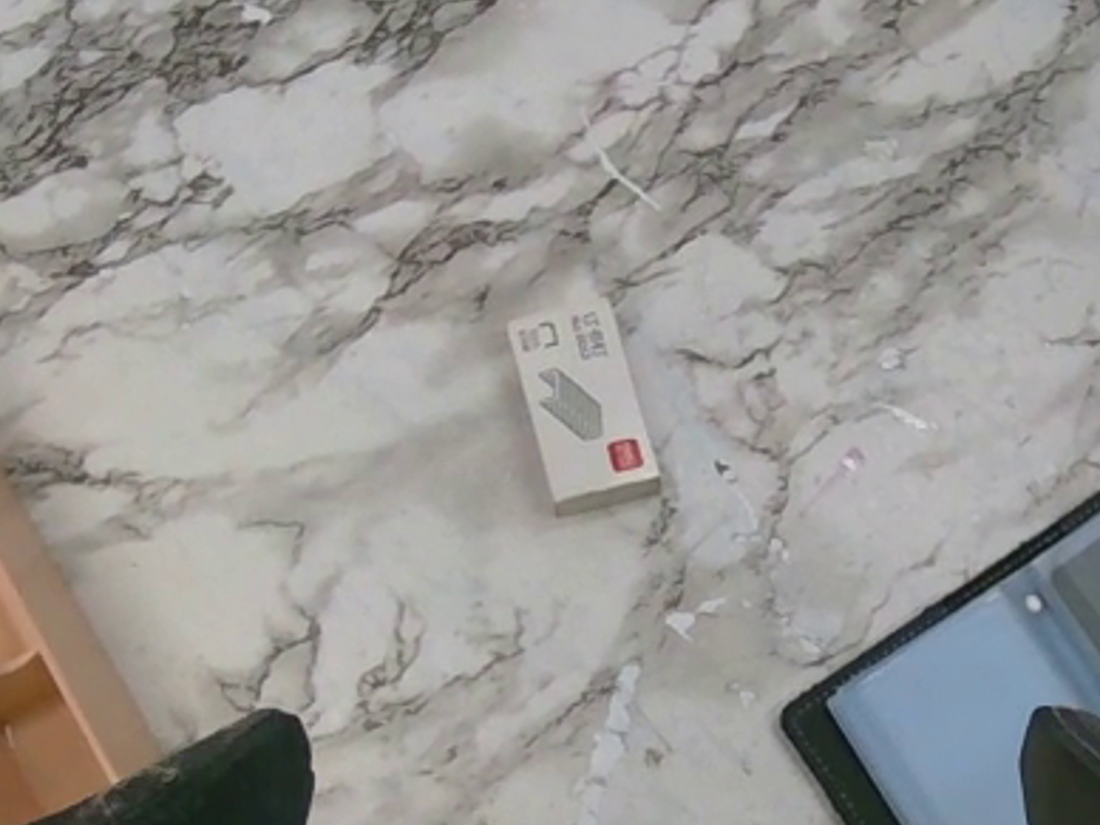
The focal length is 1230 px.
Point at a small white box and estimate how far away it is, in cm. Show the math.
Pixel: (565, 341)
Opposite edges: (556, 311), (610, 502)
Apparent size = sqrt((610 - 556)^2 + (502 - 311)^2) = 198 px
Actual size ≈ 5.6 cm
Depth = focal length * actual size / apparent size = 1230 * 5.6 / 198 = 34.8 cm
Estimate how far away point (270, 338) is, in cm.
34.7
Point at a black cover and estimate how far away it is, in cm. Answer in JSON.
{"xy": [806, 724], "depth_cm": 33.8}
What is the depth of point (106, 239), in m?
0.348
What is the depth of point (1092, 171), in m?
0.384
